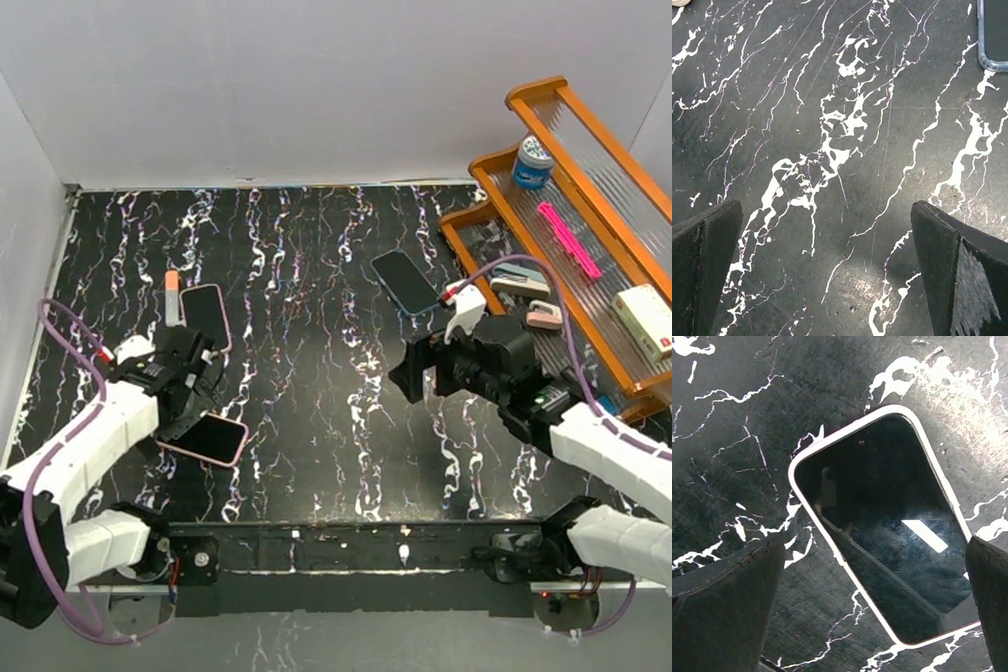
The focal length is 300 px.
How far away from the viewer does the phone @ (x=881, y=525) sit (inches)? Round it. -> 7 in
How far away from the viewer does the spot at (x=863, y=575) sit (inches)? Round it. -> 8 in
How far away from the viewer does the spot at (x=972, y=533) sit (inches)? Round it. -> 7 in
